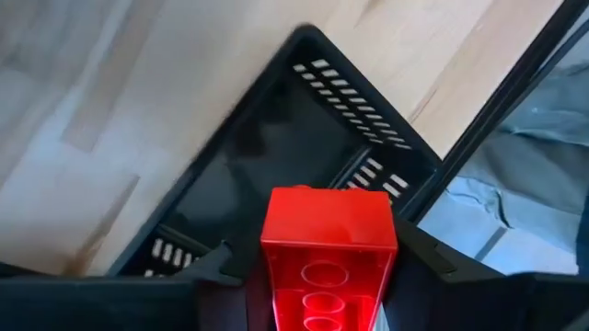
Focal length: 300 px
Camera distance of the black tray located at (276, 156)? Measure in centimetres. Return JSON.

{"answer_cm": 19.4}

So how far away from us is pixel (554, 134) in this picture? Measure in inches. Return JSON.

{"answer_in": 10.0}

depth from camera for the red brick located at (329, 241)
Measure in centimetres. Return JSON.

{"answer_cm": 7.3}

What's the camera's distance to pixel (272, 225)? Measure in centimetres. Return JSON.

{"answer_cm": 7.7}

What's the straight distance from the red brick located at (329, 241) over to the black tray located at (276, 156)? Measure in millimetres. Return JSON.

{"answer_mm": 126}

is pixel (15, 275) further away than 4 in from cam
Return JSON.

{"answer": true}

